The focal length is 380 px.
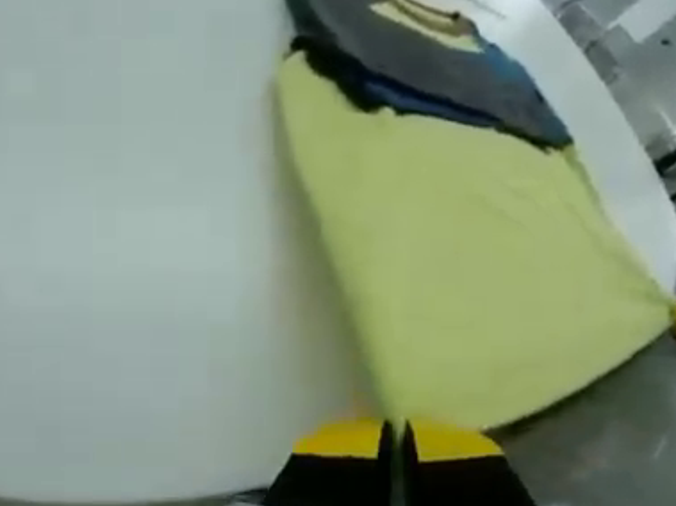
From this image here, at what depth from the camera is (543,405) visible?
168mm

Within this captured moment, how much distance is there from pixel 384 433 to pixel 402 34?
1.093ft

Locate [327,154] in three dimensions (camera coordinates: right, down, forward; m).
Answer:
(-0.007, -0.054, 0.204)

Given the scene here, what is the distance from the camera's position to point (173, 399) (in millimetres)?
130

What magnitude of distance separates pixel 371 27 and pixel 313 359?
0.911 feet

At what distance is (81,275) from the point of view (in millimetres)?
133

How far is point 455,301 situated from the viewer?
7.30 inches

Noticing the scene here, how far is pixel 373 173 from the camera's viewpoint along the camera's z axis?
0.208m

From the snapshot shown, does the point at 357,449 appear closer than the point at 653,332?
Yes

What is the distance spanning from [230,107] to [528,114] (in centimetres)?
30.7

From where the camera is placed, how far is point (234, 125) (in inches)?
7.73

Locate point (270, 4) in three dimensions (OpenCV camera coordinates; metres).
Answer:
(-0.063, -0.203, 0.261)

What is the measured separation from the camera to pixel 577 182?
346 millimetres

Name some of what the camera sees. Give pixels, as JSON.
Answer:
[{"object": "white table", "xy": [57, 196]}]

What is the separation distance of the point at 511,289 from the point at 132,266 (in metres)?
0.200

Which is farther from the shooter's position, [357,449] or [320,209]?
[320,209]

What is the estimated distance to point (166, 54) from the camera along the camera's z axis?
0.197m

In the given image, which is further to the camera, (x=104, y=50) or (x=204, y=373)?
(x=104, y=50)
